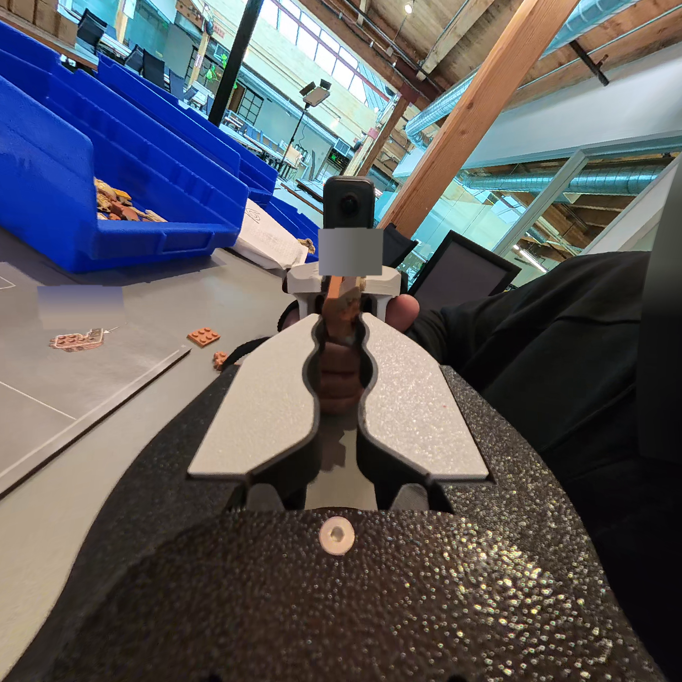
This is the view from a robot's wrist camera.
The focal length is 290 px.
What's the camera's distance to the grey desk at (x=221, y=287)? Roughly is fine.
approx. 34 cm

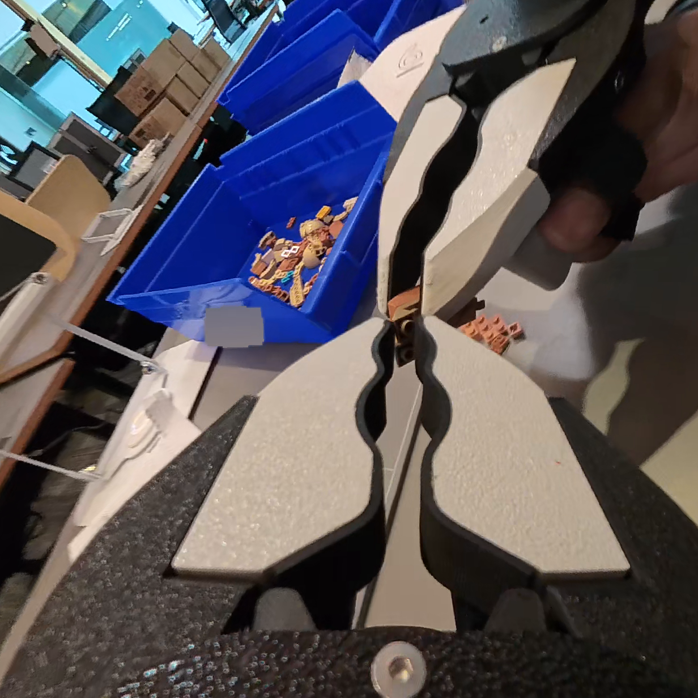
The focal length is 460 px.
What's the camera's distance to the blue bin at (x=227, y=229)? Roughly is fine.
approx. 61 cm

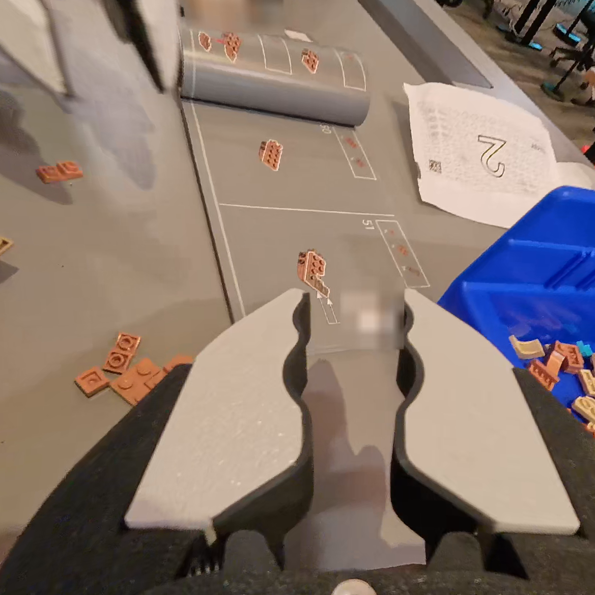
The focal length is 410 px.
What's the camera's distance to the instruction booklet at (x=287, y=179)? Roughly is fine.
approx. 26 cm

